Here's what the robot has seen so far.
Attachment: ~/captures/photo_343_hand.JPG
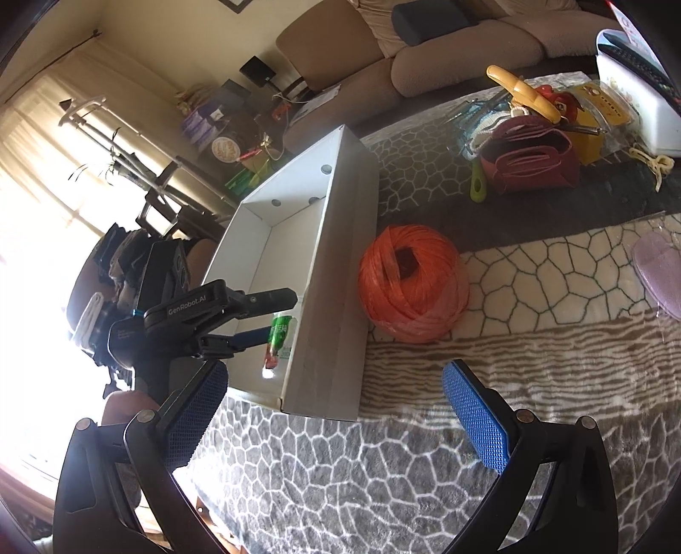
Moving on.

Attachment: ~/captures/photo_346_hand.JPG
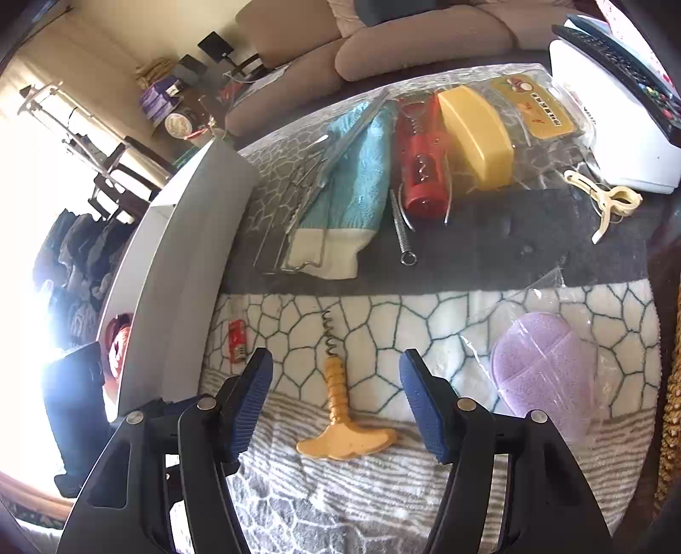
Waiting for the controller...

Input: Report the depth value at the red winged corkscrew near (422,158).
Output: 20.8cm.
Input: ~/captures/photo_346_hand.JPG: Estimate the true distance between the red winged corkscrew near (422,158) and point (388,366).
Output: 17.9cm.
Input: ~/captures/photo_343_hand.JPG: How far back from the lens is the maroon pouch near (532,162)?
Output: 17.1cm.
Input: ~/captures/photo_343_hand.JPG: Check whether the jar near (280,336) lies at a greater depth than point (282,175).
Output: No.
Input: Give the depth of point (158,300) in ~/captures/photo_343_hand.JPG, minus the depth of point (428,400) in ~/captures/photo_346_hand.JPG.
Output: 10.6cm.
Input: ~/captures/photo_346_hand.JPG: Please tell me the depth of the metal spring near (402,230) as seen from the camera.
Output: 21.5cm.
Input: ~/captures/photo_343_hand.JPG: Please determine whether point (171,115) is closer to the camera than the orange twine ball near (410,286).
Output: No.
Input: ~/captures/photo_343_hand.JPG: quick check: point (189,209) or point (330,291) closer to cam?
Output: Point (330,291).
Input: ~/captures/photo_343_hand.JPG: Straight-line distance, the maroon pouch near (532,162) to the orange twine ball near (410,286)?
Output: 17.1cm.
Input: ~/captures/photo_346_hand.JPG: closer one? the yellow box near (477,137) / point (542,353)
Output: Point (542,353).
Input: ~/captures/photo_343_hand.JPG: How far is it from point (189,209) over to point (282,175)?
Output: 72.2cm.
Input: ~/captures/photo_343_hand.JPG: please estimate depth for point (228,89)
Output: 132.2cm.
